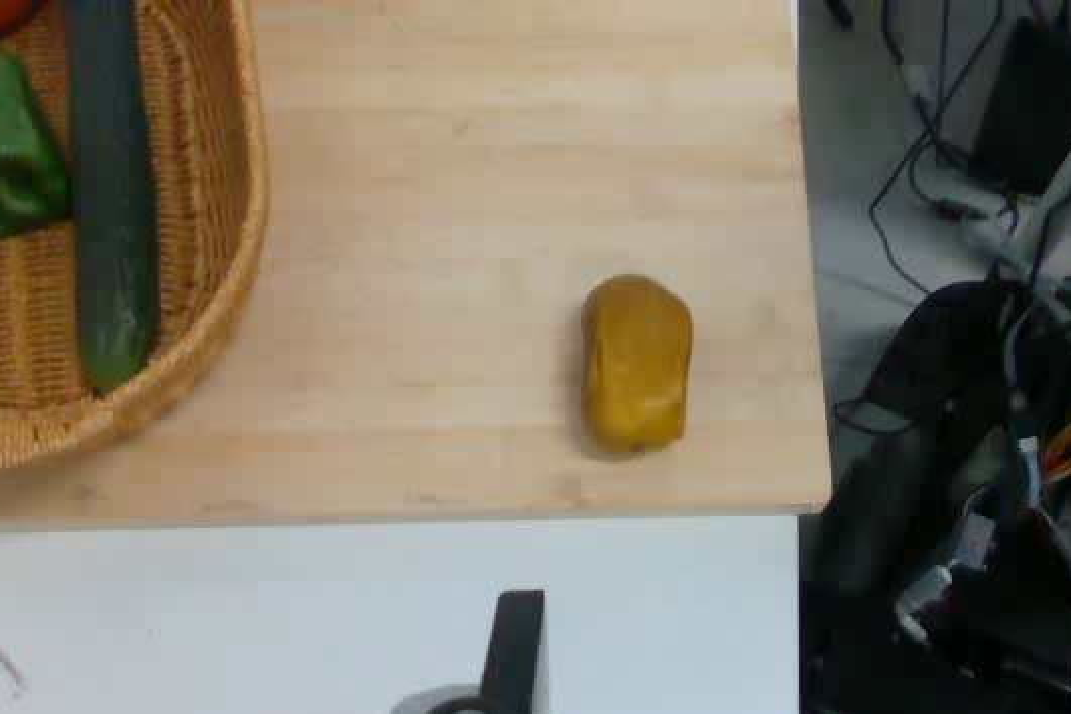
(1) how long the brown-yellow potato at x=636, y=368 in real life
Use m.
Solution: 0.091 m
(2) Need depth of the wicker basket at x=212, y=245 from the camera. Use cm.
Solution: 64.6 cm
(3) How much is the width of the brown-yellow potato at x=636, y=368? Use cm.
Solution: 5.3 cm
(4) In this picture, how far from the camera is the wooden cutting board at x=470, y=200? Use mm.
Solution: 669 mm
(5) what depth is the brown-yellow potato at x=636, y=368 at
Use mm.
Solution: 592 mm
